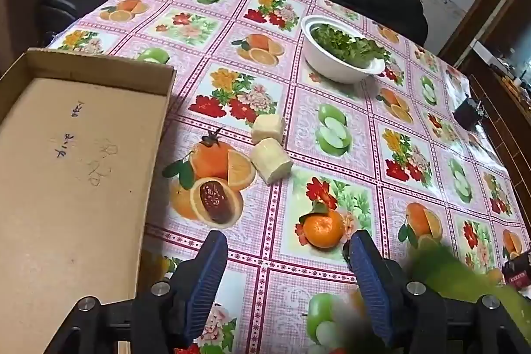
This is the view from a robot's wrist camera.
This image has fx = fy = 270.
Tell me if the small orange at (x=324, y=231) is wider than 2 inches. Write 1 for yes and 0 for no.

0

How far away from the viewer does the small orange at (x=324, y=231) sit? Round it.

Close to 8 inches.

